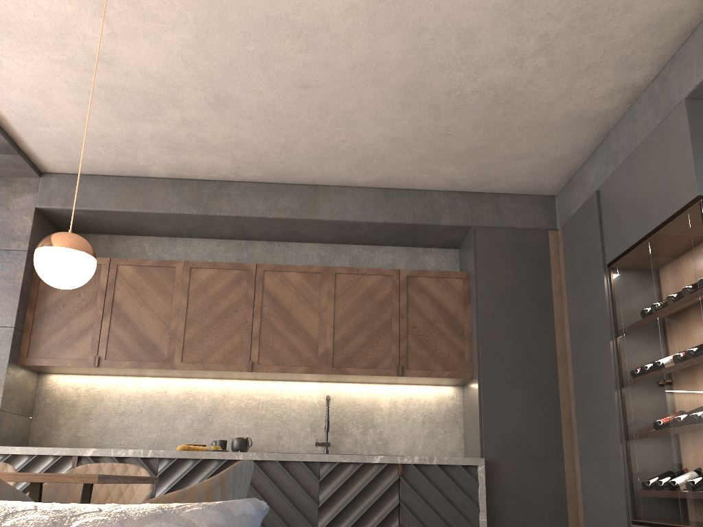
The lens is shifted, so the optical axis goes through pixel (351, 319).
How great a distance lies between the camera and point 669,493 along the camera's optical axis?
3.22 m

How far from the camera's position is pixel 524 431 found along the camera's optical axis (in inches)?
172

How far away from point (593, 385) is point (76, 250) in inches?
129

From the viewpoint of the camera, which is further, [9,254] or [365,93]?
[9,254]

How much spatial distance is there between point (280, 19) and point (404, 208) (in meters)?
1.99

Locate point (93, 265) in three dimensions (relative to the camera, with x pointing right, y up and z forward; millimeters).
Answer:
(-1078, 225, 2529)

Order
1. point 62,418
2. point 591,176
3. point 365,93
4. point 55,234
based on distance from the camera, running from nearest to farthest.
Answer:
point 55,234 → point 365,93 → point 591,176 → point 62,418

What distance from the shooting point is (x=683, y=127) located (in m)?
3.19

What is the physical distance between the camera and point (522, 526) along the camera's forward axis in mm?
4209

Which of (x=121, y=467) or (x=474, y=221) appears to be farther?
(x=474, y=221)

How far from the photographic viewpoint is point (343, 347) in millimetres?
4639

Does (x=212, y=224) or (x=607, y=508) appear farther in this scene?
(x=212, y=224)

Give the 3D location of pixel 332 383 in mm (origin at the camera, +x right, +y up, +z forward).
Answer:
(-153, -525, 4908)

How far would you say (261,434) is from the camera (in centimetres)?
477

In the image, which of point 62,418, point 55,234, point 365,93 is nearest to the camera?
point 55,234

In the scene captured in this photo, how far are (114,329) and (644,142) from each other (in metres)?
3.83

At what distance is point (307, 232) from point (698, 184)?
9.42ft

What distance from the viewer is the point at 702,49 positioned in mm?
3050

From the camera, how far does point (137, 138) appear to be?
13.9 ft

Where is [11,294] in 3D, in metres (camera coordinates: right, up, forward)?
(-2.50, 0.18, 4.46)

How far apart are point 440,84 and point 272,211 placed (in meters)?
1.71

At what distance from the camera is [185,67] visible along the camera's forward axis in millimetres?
3496

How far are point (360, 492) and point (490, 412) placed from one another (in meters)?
1.11
